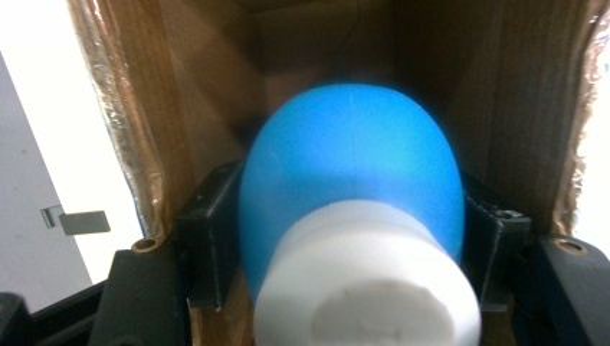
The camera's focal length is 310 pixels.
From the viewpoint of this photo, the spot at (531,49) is 7.3 cm away.
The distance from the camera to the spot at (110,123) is 6.6 cm.
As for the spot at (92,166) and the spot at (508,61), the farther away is the spot at (92,166).
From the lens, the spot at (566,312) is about 5.6 cm away.
